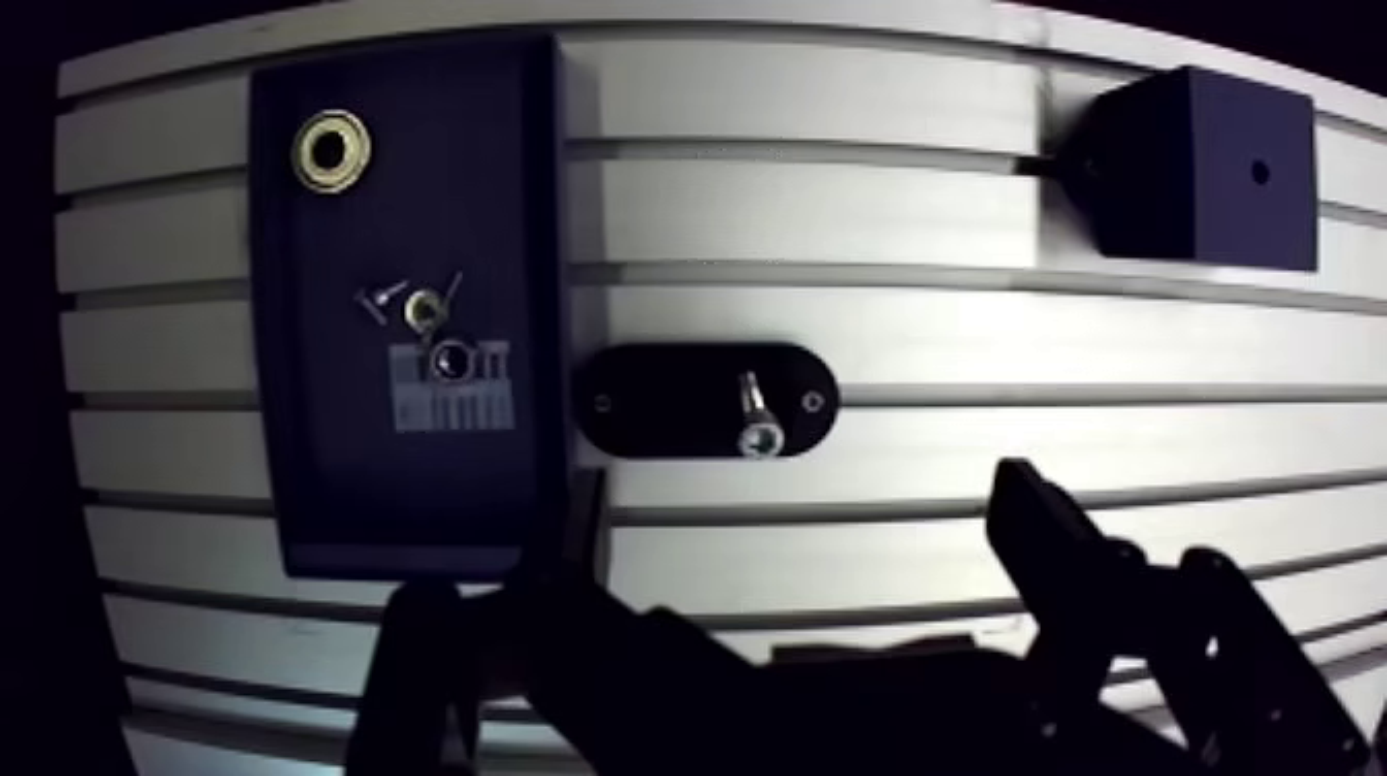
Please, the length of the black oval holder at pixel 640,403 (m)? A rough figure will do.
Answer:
I'd say 0.11m.
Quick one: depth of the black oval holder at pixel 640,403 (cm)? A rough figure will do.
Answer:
Approximately 31cm.
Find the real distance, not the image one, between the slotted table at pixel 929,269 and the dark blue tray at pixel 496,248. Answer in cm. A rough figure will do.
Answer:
approx 18cm
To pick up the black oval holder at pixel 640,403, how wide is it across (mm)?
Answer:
46mm
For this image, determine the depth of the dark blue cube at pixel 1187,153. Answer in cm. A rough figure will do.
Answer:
It's 24cm away.
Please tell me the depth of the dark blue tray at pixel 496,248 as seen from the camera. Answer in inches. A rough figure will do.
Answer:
Approximately 12in.
